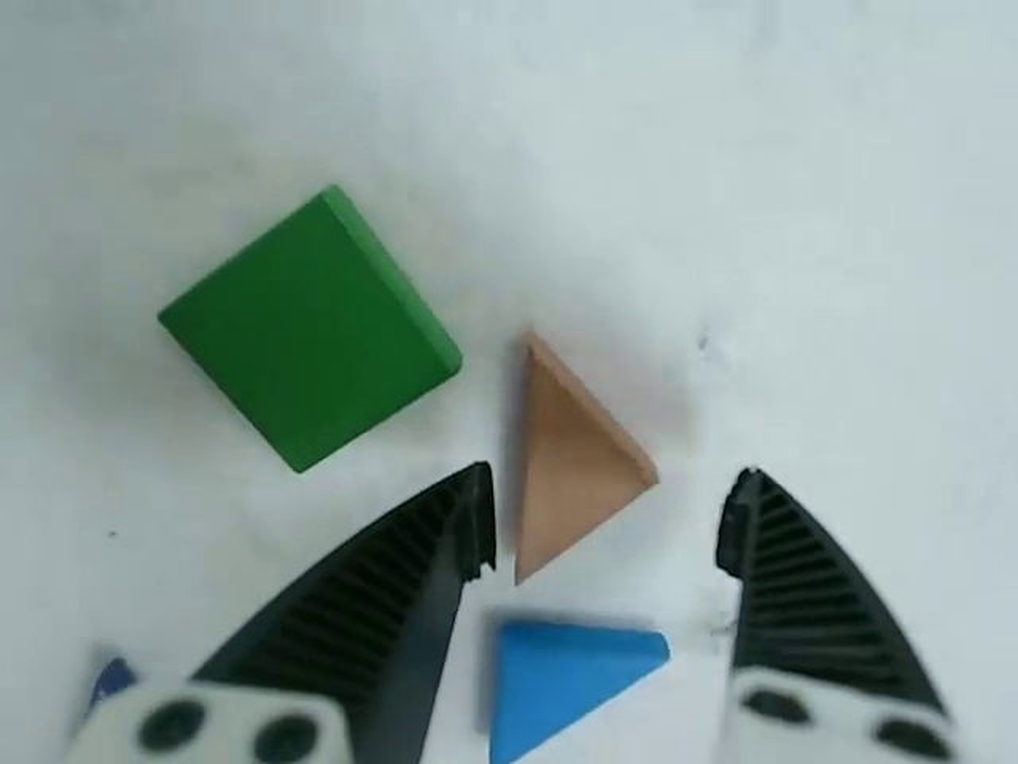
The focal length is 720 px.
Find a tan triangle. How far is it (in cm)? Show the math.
Location: (573, 460)
Edges: (521, 457), (653, 462)
Apparent size = sqrt((653 - 521)^2 + (462 - 457)^2) = 132 px
True size ≈ 2.6 cm
Distance = focal length * true size / apparent size = 720 * 2.6 / 132 = 14.2 cm
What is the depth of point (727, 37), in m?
0.115
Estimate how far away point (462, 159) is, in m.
0.122
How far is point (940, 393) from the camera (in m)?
0.143
